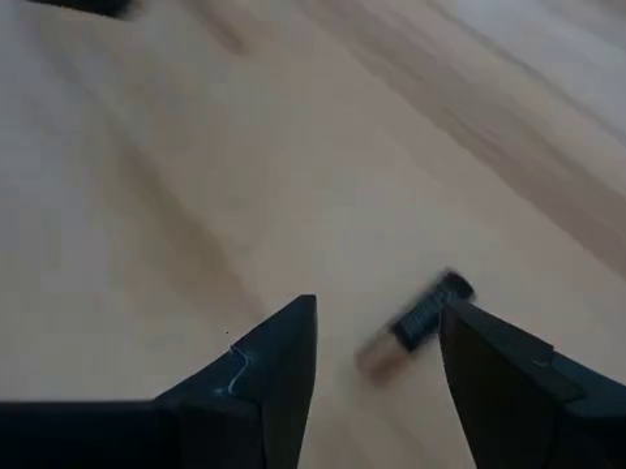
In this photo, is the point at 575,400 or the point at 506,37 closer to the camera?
the point at 575,400

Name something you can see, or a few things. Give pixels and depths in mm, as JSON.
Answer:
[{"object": "battery", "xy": [411, 331], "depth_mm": 156}]

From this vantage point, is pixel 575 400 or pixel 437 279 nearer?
pixel 575 400

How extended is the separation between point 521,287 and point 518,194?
3.9cm

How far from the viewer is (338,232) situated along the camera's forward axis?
179mm

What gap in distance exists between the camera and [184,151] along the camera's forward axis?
213 millimetres

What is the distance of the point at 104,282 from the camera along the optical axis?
194 mm

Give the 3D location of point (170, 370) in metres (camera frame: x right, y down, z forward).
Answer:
(-0.057, 0.054, 0.172)

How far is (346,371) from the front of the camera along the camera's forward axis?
0.157m

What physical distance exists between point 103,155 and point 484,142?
0.187 metres

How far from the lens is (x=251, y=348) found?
0.074 meters

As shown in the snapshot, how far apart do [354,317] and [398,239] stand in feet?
0.121

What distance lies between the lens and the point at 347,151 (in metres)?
0.194

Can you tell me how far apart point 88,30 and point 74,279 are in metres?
0.162

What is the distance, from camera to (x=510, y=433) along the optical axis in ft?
0.221

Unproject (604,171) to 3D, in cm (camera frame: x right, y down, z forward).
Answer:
(11.9, -2.6, 16.5)

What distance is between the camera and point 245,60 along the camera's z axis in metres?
0.228
